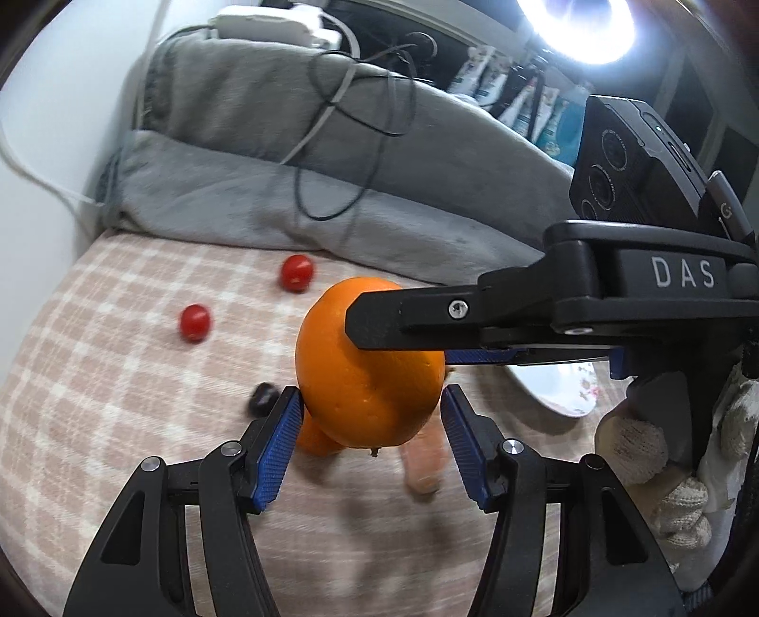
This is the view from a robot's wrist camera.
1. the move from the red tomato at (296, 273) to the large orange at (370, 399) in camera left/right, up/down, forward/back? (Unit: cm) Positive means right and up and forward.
(+6.3, -6.5, -13.6)
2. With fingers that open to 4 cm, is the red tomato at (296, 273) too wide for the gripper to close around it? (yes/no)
no
